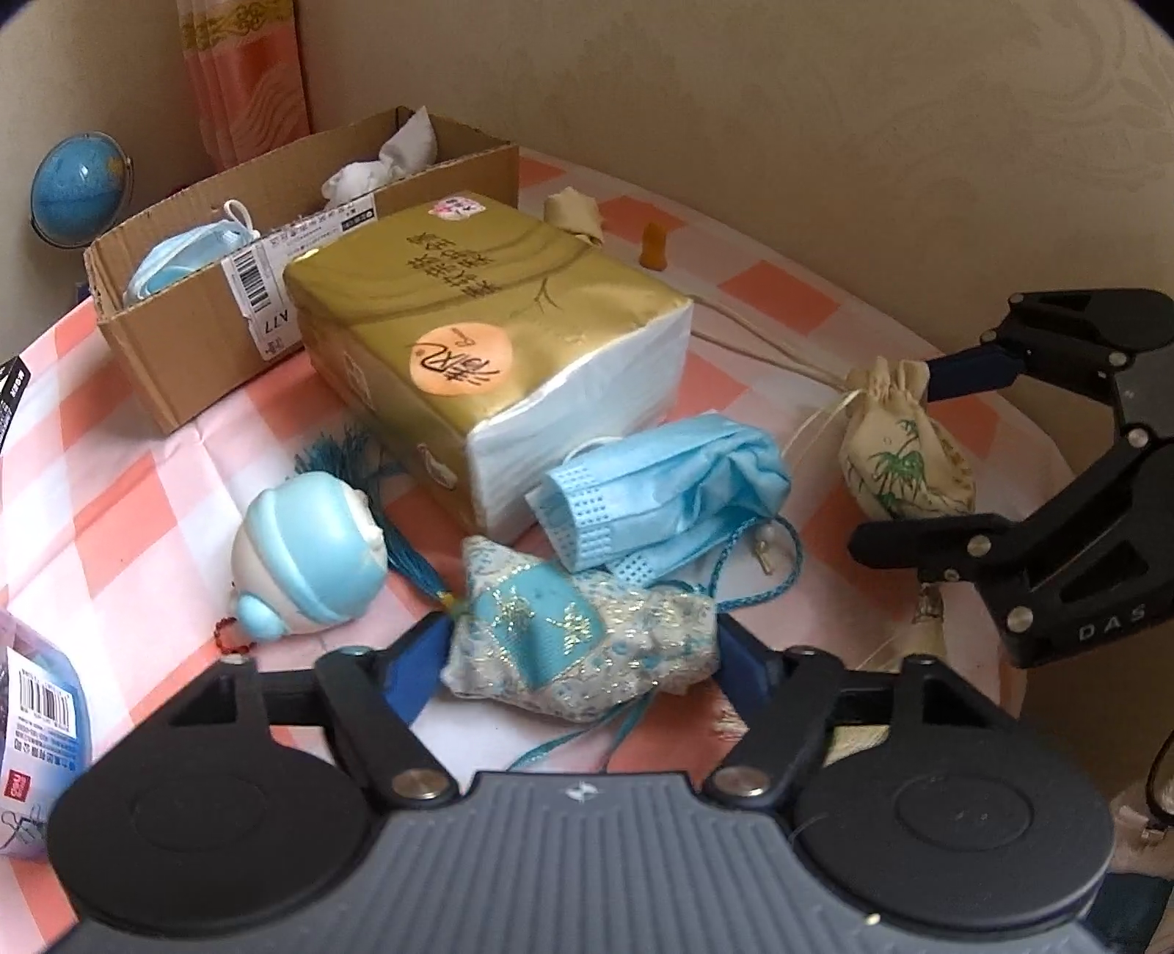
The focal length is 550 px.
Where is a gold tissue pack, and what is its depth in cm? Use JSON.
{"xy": [486, 343], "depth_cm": 15.1}
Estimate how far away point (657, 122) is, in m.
0.319
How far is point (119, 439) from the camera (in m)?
0.202
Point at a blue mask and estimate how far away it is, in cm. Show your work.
Location: (650, 501)
Endpoints: (631, 436), (698, 557)
Apparent size = √((698 − 631)² + (557 − 436)²) = 138 px
Real size ≈ 4.3 cm
Depth = focal length × real size ÷ apparent size = 550 × 4.3 ÷ 138 = 17.1 cm
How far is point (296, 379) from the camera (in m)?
0.224
